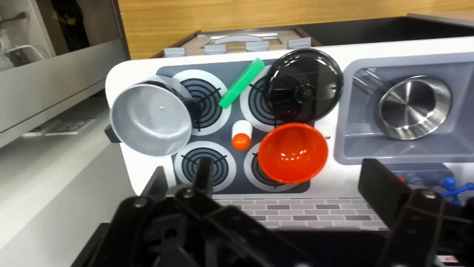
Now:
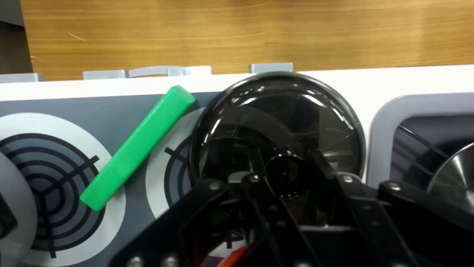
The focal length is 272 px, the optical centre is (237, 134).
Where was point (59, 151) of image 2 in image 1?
[204, 85]
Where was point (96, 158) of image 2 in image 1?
[219, 88]
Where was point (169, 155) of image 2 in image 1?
[250, 87]
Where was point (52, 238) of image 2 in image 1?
[199, 123]
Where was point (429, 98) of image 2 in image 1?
[371, 58]
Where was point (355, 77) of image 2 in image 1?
[337, 49]
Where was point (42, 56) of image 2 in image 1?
[129, 13]
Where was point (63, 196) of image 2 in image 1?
[205, 104]
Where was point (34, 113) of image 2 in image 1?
[196, 69]
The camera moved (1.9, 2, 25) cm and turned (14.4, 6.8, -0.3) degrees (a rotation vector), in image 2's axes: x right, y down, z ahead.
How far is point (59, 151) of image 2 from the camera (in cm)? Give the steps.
Match in image 1: (204, 85)
Lens distortion: small
Corrected for the turn = (204, 85) rotated by (-14.4, -6.8, 0.3) degrees = (171, 153)
Disparity in x = 171 - 59 = 112 px
Pixels from centre = 171 - 237 = -66 px
Depth = (focal length · move right - pixels from centre · move ahead) / disparity = (272 · 1.9 - (-66) · 25) / 112 = (516.8 - (-1650)) / 112 = 2166.8 / 112 = 19.3 cm
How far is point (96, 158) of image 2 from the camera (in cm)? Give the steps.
Match in image 1: (219, 88)
Lens distortion: small
Corrected for the turn = (219, 88) rotated by (-14.4, -6.8, 0.3) degrees = (186, 157)
Disparity in x = 186 - 96 = 90 px
Pixels from centre = 186 - 237 = -51 px
Depth = (focal length · move right - pixels from centre · move ahead) / disparity = (272 · 1.9 - (-51) · 25) / 90 = (516.8 - (-1275)) / 90 = 1791.8 / 90 = 19.9 cm
